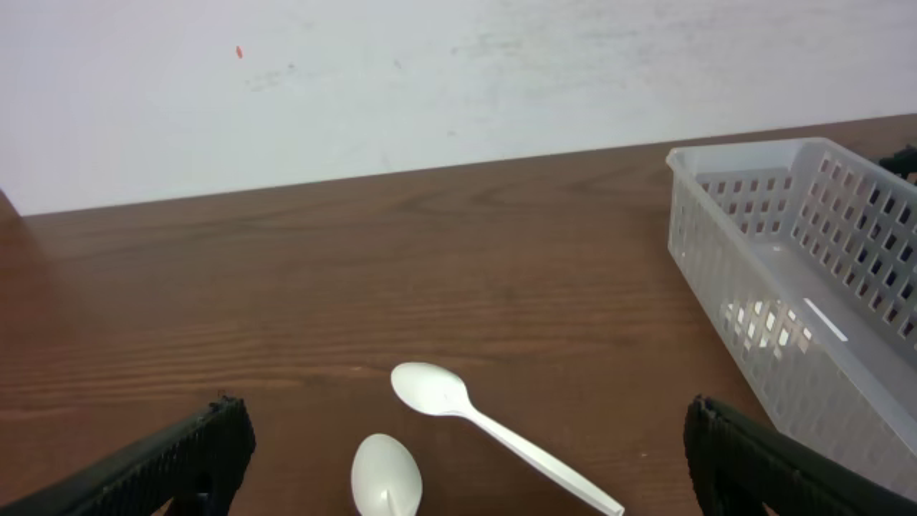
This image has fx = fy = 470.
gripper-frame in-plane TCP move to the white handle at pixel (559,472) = Right: 0.054 meters, down: 0.143 meters.
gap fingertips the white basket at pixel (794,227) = 0.416 meters.
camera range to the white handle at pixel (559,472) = 0.253 meters.
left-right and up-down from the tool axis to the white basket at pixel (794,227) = Right: 0.284 meters, down: 0.077 meters.
